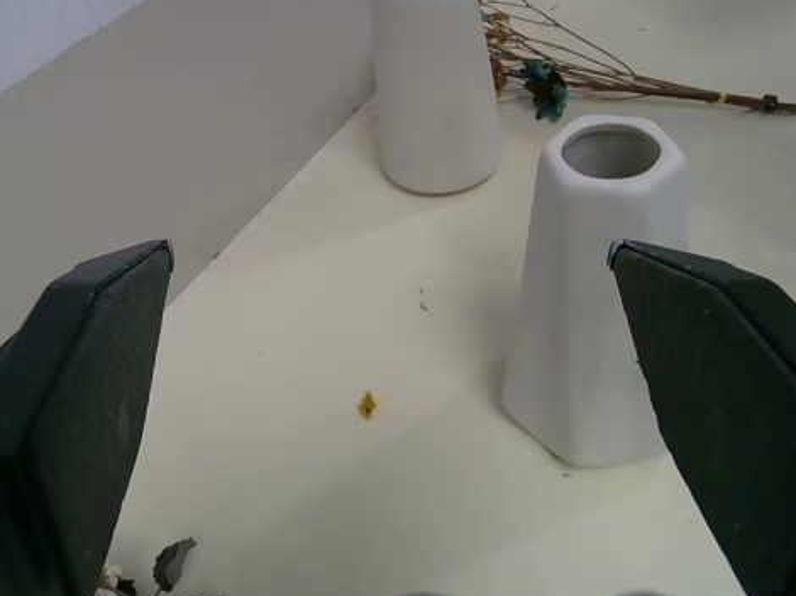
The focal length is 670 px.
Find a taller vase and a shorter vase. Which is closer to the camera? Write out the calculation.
Taller vase: at (439, 131), depth ≈ 39.7 cm
Shorter vase: at (613, 182), depth ≈ 20.3 cm
Depths: 20.3 < 39.7
Closer to the camera: shorter vase
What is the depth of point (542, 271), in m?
0.23
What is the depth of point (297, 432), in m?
0.33
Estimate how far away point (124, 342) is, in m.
0.08
